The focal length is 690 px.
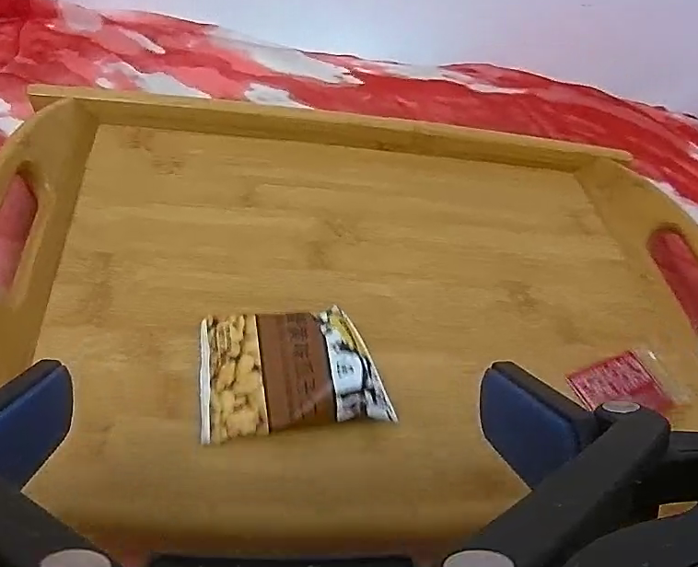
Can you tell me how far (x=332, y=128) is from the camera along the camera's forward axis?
1.266 ft

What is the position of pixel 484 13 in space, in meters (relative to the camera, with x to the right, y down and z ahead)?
(0.124, -0.235, 0.568)

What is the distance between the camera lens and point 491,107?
521mm

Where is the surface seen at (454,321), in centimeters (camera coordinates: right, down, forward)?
(4.8, 1.8, 30.8)

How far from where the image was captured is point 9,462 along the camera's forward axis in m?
0.107

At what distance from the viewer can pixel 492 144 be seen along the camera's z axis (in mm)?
407

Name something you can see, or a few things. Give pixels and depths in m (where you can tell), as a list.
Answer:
- red snack packet (622, 387)
- bamboo tray (377, 210): 0.356 m

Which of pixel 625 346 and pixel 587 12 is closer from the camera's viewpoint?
pixel 625 346

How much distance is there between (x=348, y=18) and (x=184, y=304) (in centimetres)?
37.5

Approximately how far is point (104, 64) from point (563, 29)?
40.5 cm

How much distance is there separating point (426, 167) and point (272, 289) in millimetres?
144

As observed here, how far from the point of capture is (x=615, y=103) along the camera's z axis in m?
0.594

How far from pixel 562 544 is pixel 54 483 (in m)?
0.184

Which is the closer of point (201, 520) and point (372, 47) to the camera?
point (201, 520)

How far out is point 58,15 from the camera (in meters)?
0.491

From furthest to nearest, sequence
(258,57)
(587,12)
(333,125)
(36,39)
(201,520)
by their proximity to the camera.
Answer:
1. (587,12)
2. (258,57)
3. (36,39)
4. (333,125)
5. (201,520)

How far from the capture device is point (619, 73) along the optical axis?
0.618 metres

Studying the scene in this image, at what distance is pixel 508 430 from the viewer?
13.3cm
